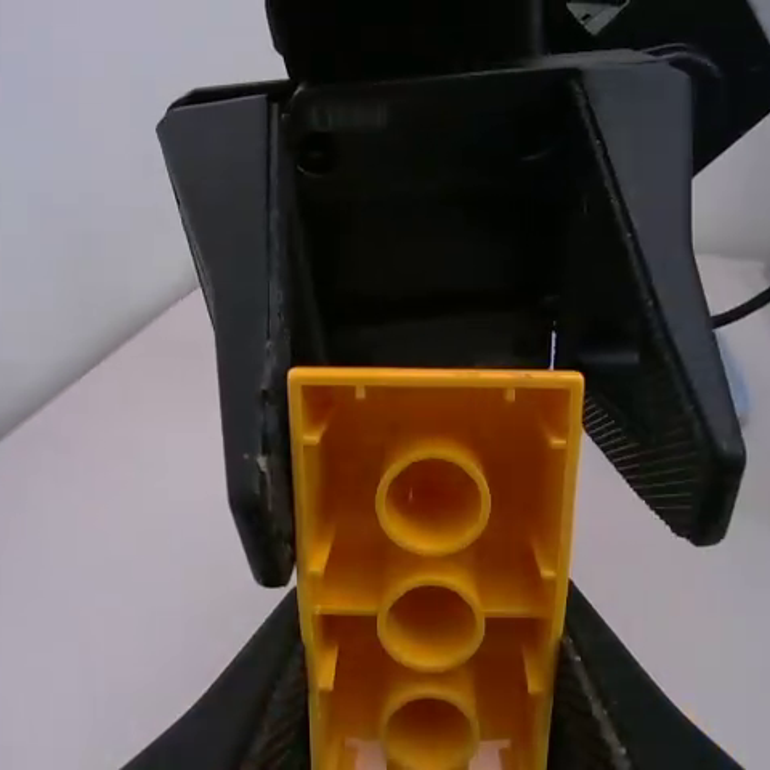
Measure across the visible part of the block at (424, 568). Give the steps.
Physical size ≈ 3.3 cm
Endpoints: (299, 568), (568, 568)
Size in the image = 568 - 299 = 269 px
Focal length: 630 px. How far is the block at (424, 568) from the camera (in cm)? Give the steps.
Depth = focal length × physical size / size in the image = 630 × 3.3 / 269 = 7.7 cm
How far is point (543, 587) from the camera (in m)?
0.078
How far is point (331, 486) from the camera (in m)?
0.078
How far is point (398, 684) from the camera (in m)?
0.083
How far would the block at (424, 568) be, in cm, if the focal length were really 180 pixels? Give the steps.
Depth = focal length × physical size / size in the image = 180 × 3.3 / 269 = 2.2 cm
